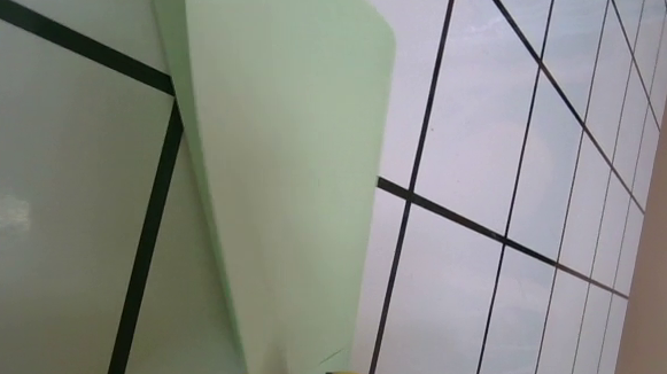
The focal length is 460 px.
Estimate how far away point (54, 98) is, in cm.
8.5
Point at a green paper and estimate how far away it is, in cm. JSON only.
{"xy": [282, 86], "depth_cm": 12.1}
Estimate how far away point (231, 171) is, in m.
0.113
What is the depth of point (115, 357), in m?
0.099
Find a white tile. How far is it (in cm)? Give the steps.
Position in the image: (487, 75)
Edge pixels: (459, 212), (501, 14)
Span in the image = sqrt((501 - 459)**2 + (212 - 14)**2) = 202 px
True span ~ 9.4 cm
Depth = focal length * true span / span in the image = 460 * 9.4 / 202 = 21.4 cm
